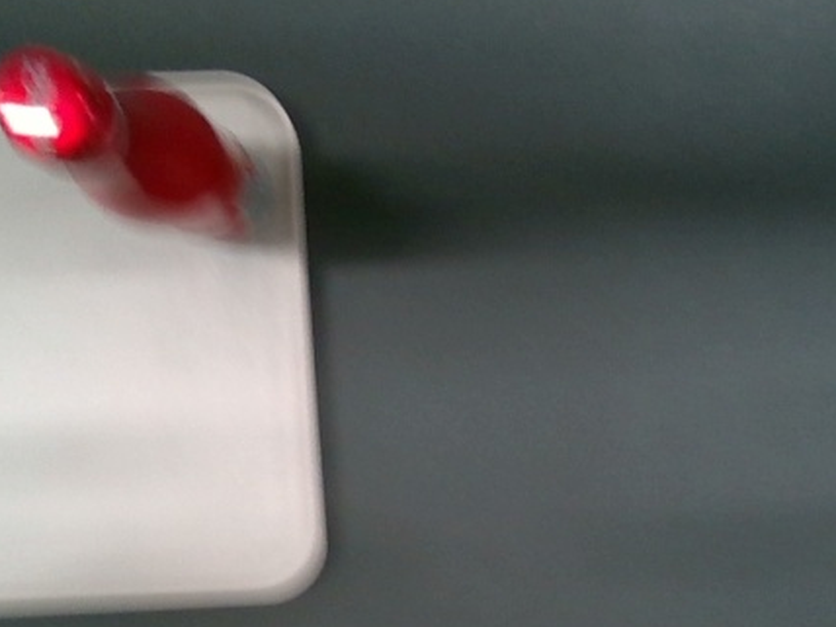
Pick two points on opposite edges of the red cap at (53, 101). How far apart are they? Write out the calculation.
Actual size ≈ 2.8 cm
Opposite edges: (29, 150), (74, 61)
Apparent size = √((74 - 29)² + (150 - 61)²) = 100 px
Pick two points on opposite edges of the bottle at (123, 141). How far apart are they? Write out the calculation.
Actual size ≈ 4.5 cm
Opposite edges: (105, 207), (141, 77)
Apparent size = √((141 - 105)² + (207 - 77)²) = 135 px
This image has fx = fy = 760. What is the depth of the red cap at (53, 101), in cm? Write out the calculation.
Distance = focal length × actual size / apparent size = 760 × 2.8 / 100 = 21.3 cm
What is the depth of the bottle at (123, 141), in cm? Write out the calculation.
Distance = focal length × actual size / apparent size = 760 × 4.5 / 135 = 25.3 cm
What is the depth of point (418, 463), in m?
0.400
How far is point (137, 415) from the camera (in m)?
0.386
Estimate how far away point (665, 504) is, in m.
0.412
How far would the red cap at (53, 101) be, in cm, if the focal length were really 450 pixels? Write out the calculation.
Distance = focal length × actual size / apparent size = 450 × 2.8 / 100 = 12.6 cm
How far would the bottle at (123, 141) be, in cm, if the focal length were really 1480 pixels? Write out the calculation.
Distance = focal length × actual size / apparent size = 1480 × 4.5 / 135 = 49.3 cm
